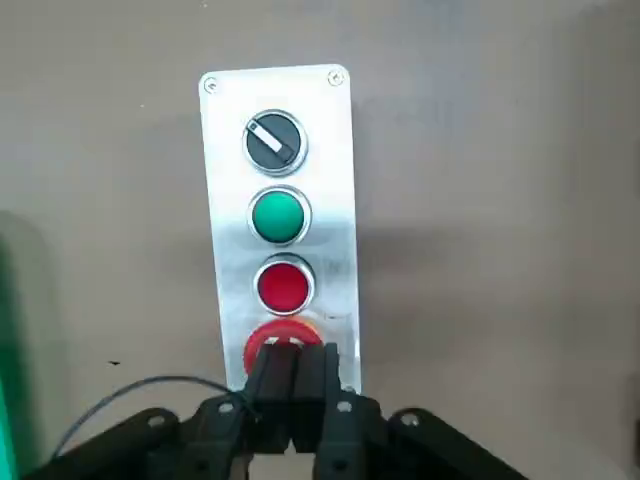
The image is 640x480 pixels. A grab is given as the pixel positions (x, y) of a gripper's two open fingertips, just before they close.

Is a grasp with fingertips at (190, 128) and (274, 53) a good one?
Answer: No

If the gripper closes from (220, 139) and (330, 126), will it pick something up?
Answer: Yes

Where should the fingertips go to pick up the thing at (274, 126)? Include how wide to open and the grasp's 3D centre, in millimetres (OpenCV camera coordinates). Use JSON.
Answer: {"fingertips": [[233, 180], [318, 107]], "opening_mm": 51, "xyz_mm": [-22, -46, 177]}

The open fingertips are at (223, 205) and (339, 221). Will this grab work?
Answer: Yes

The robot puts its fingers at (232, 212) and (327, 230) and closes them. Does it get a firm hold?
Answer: Yes

